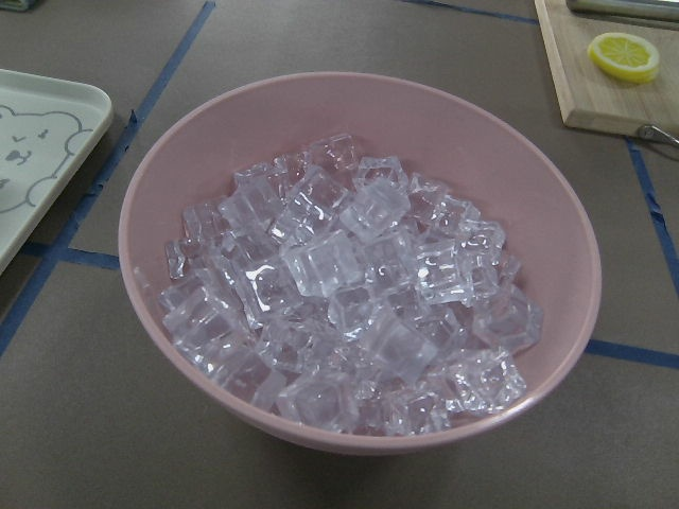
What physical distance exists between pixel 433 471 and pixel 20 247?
26.1cm

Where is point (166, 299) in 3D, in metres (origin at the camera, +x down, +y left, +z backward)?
(0.017, 0.068, -0.194)

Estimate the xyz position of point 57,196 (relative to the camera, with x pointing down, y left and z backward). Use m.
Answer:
(-0.039, 0.179, -0.313)

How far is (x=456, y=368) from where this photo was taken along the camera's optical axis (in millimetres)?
202

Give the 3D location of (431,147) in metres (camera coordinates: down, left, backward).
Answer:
(-0.063, -0.052, -0.284)

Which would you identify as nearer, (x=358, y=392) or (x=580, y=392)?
(x=358, y=392)

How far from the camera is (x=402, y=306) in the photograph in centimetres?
22.6

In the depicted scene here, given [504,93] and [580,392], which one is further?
[504,93]

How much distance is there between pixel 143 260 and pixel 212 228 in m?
0.051

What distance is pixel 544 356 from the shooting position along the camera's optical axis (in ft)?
0.637

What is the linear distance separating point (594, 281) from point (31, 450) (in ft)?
0.860

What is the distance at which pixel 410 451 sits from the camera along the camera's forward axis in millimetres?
159

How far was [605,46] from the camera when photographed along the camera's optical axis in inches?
17.67

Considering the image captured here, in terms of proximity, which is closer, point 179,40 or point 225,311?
point 225,311

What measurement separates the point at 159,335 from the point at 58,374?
0.408 feet

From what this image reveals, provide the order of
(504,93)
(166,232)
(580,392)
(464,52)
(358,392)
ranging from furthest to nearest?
(464,52)
(504,93)
(580,392)
(166,232)
(358,392)

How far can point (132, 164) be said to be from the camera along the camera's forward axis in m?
0.346

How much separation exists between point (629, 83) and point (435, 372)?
0.383 meters

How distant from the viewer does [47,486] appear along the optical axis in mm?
221

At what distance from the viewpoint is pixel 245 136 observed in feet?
0.872

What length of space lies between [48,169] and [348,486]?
0.920 ft

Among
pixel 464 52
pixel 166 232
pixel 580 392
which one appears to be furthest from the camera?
pixel 464 52

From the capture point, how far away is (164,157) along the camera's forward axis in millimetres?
226
